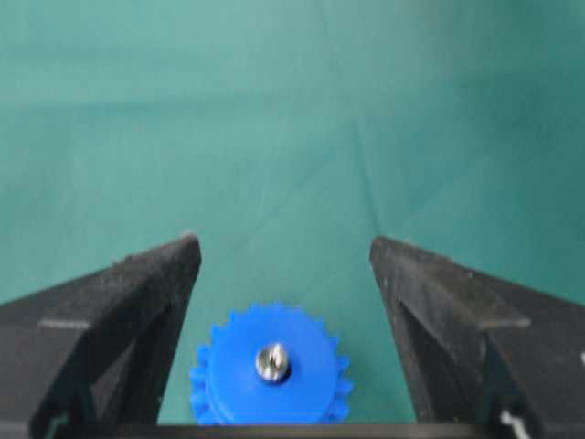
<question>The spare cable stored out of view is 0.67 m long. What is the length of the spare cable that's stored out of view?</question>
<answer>The spare cable is 0.67 m long.</answer>
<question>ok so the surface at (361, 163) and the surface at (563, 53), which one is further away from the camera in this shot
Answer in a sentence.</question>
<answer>The surface at (563, 53) is farther.</answer>
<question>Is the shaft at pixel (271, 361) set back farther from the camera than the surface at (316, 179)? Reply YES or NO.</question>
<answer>NO.</answer>
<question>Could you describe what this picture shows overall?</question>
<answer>A bright blue, toothed round piece with a shiny metallic centre sits near the bottom, between two dark gripper fingers. Behind it is a mostly plain teal-green surface with faint creases or bands running across it.</answer>
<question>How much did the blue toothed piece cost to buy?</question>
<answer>Can't tell from the photo.</answer>
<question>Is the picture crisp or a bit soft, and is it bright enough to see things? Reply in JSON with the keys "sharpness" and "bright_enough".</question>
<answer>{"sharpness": "a bit soft", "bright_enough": true}</answer>
